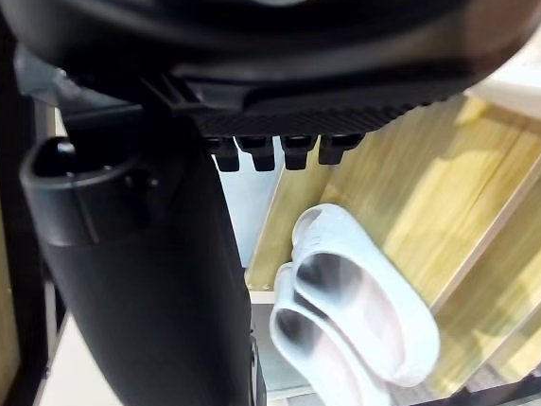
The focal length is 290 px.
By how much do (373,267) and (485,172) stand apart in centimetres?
11.7

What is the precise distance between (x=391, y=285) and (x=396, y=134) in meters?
0.160

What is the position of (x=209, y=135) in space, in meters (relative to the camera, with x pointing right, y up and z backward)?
(-0.015, 0.016, -0.069)

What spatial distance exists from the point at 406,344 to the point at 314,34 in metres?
0.256

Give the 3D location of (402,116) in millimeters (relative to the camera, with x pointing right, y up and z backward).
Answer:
(139, 90, -303)

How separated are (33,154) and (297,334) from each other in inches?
13.64

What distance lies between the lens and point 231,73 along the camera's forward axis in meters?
0.046

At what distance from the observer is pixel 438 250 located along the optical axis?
24.7cm

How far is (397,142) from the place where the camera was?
305 mm

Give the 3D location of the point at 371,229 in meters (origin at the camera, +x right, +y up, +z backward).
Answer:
(0.113, -0.030, -0.318)

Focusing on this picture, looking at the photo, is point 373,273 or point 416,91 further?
point 373,273

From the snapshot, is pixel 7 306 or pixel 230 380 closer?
pixel 230 380

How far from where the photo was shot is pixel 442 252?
0.797 ft

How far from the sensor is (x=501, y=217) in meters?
0.206

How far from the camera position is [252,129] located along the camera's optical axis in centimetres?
6.6

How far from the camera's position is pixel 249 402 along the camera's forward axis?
67mm

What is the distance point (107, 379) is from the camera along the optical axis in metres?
0.053

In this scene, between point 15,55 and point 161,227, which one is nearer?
point 161,227

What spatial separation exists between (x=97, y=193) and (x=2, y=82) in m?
0.193

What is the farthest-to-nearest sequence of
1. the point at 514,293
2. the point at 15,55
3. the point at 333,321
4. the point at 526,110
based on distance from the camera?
the point at 333,321, the point at 514,293, the point at 526,110, the point at 15,55

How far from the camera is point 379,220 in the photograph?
31.0 cm

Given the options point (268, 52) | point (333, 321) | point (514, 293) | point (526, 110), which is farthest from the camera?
point (333, 321)
